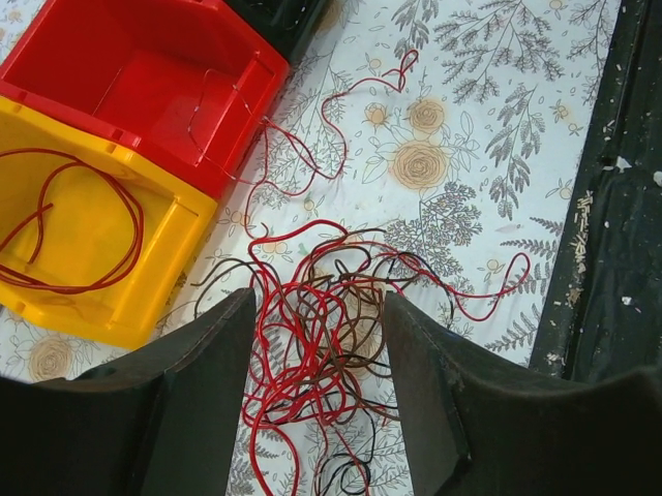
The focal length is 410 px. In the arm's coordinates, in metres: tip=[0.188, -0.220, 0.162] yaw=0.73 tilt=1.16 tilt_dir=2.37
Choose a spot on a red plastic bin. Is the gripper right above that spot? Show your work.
Red plastic bin: at (120, 69)
Spot straight below the gripper: (348, 327)
Gap right in the picture ≈ -0.209 m
Gap up in the picture ≈ 0.238 m
Picture right, in the arm's axes = (cos(yaw), sin(yaw)) = (cos(0.73), sin(0.73)) = (0.745, 0.667)
Picture up, in the arm's axes = (-sin(yaw), cos(yaw)) = (-0.667, 0.745)
Move = gap right × picture right + gap up × picture up = -0.209 × (0.745, 0.667) + 0.238 × (-0.667, 0.745) = (-0.314, 0.038) m
Target = tip + move = (0.188, -0.220) + (-0.314, 0.038) = (-0.126, -0.182) m
Distance to move = √((-0.314)² + 0.038²) = 0.316 m
Lined up (within 0.02 m)? 0.316 ≥ 0.02, so no
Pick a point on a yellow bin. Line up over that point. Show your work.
Yellow bin: at (88, 226)
Spot straight below the gripper: (348, 327)
Gap right in the picture ≈ -0.221 m
Gap up in the picture ≈ 0.088 m
Picture right, in the arm's axes = (cos(yaw), sin(yaw)) = (cos(0.73), sin(0.73)) = (0.745, 0.667)
Picture up, in the arm's axes = (-sin(yaw), cos(yaw)) = (-0.667, 0.745)
Move = gap right × picture right + gap up × picture up = -0.221 × (0.745, 0.667) + 0.088 × (-0.667, 0.745) = (-0.223, -0.082) m
Target = tip + move = (0.188, -0.220) + (-0.223, -0.082) = (-0.035, -0.302) m
Distance to move = √((-0.223)² + (-0.082)²) = 0.238 m
Lined up to begin with (within 0.02 m)? 0.238 ≥ 0.02, so no
